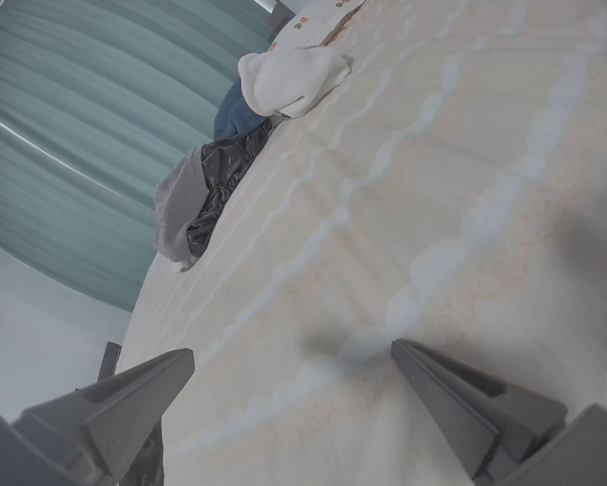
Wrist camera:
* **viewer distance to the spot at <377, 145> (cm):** 14.4
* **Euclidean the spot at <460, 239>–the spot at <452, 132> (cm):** 6.3
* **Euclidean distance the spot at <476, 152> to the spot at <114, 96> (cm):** 184.9
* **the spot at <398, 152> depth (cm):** 12.6
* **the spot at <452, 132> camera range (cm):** 9.9
